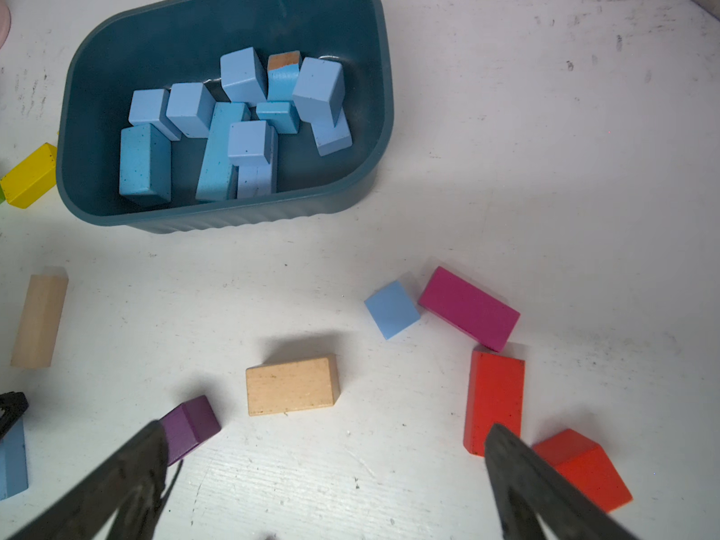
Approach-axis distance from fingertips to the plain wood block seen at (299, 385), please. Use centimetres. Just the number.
8.6
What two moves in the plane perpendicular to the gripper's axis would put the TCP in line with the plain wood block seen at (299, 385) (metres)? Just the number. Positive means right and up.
-0.019, -0.068
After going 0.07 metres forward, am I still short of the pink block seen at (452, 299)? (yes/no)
yes
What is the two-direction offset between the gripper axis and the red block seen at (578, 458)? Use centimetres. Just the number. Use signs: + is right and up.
14.3, -8.0
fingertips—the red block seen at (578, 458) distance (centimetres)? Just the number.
17.1
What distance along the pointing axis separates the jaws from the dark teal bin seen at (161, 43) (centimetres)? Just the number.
26.0
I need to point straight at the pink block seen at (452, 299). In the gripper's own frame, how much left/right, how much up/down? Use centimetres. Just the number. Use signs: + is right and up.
8.6, -2.4
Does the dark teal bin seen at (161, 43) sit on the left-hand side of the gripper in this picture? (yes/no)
yes
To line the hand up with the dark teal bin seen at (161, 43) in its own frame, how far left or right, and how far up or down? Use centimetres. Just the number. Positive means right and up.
-14.9, 13.4
